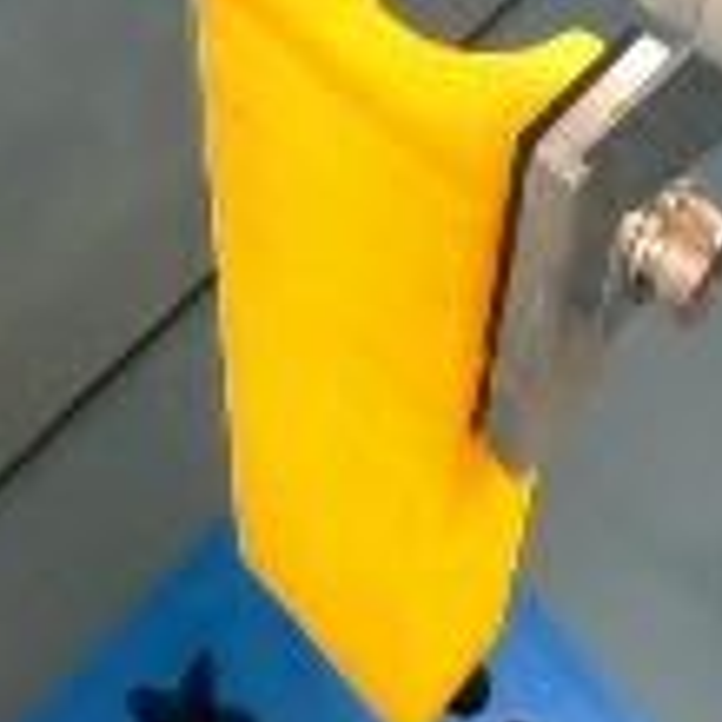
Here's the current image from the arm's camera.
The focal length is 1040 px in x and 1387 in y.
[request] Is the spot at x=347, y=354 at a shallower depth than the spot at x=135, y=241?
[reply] yes
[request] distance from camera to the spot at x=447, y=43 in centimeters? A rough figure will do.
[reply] 57 centimeters
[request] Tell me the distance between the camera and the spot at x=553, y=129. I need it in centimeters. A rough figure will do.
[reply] 12 centimeters
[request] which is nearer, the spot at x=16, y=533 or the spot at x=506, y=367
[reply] the spot at x=506, y=367
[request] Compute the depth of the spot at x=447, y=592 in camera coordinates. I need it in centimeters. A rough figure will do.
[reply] 17 centimeters
